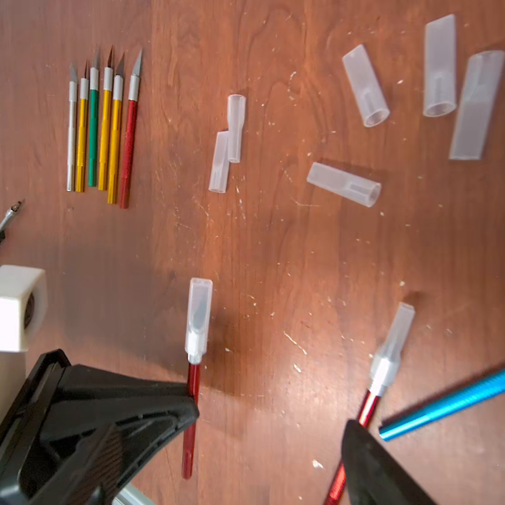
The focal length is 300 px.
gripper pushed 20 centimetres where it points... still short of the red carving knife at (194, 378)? No
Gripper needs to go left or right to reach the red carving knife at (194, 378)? Left
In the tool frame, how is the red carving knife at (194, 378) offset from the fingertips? Left 2.3 centimetres, down 5.0 centimetres, forward 7.3 centimetres
